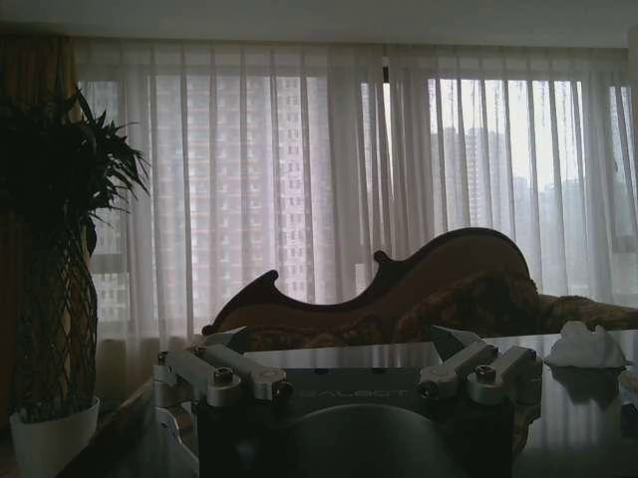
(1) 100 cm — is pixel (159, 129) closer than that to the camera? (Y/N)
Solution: N.
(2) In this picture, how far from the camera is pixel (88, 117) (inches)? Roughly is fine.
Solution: 70 in from the camera.
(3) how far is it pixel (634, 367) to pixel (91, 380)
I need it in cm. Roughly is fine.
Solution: Approximately 199 cm.
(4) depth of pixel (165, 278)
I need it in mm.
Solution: I'd say 2433 mm.
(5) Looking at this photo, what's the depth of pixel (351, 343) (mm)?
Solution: Roughly 1695 mm.
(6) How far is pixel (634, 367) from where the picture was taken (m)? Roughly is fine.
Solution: Maybe 0.55 m.
